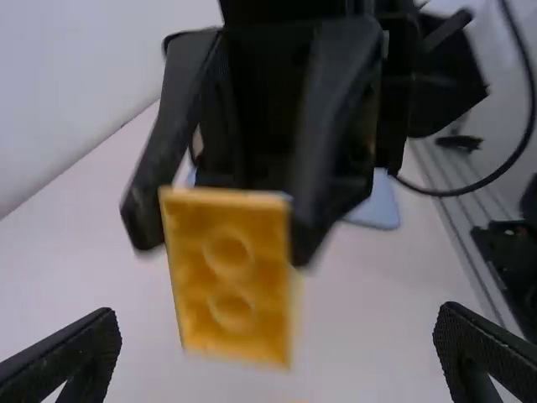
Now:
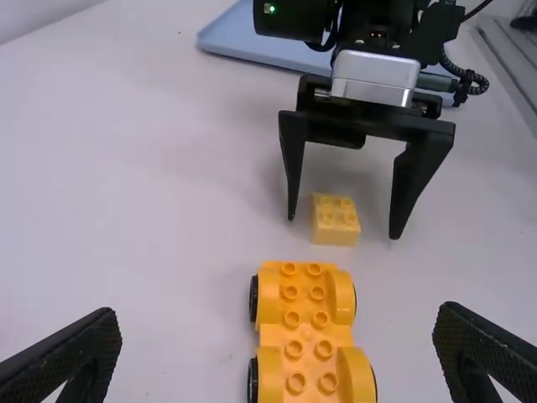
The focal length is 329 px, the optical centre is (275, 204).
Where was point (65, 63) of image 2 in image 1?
[78, 217]
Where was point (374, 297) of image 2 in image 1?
out of view
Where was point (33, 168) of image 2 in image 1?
hidden
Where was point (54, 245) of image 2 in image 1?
out of view
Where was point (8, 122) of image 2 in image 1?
[40, 288]
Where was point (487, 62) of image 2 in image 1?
[417, 175]
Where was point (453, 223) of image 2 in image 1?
[392, 346]
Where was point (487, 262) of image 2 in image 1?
[417, 380]
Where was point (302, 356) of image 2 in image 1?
out of view
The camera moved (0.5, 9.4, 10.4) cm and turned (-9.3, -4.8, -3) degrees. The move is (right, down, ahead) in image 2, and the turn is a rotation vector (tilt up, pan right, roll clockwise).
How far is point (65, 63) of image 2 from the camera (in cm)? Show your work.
Match in image 1: (78, 217)
Lens distortion: small
With the camera's turn undone = (78, 217) rotated by (9.3, 4.8, 3) degrees = (113, 155)
Disparity in y = 155 - 63 = 92 px
Pixels from centre = 155 - 204 = -49 px
Depth = (focal length * move down - pixels from centre * move ahead) / disparity = (329 * 9.4 - (-49) * 10.4) / 92 = (3092.6 - (-509.6)) / 92 = 3602.2 / 92 = 39.2 cm
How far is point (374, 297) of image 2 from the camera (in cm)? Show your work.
Match in image 1: out of view, so can't triangulate
Depth ~ 22.3 cm
